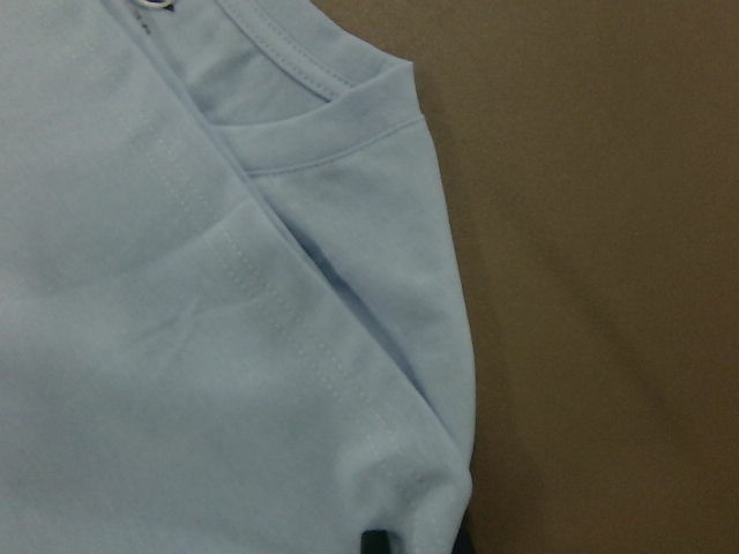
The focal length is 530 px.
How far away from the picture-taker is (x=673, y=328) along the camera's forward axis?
0.533 feet

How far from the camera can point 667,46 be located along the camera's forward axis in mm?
179

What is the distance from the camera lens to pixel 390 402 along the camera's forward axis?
15.8 centimetres

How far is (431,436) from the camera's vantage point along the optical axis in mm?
154

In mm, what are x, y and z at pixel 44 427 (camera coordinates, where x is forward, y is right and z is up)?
(163, -100, -47)

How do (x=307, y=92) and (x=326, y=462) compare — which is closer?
(x=326, y=462)

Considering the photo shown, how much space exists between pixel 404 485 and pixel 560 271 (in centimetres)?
8.0

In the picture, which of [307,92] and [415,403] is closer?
[415,403]

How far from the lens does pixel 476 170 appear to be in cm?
17.4

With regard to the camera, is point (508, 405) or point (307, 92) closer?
point (508, 405)

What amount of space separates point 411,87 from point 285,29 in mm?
49

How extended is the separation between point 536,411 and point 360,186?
8.8 centimetres

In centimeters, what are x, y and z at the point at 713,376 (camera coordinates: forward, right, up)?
(16.0, 10.3, -3.0)

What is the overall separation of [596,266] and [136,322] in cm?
14.4

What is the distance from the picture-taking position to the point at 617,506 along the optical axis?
0.154 meters

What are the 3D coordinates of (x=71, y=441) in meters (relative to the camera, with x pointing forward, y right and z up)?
(0.163, -0.092, -0.051)

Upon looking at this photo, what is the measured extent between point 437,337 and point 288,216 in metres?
0.061

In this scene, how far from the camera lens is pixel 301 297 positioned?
16.6 cm

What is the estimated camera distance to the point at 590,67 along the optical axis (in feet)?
0.586

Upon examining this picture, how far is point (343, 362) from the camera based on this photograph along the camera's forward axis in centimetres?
16.2

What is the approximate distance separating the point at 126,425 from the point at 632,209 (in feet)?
0.562
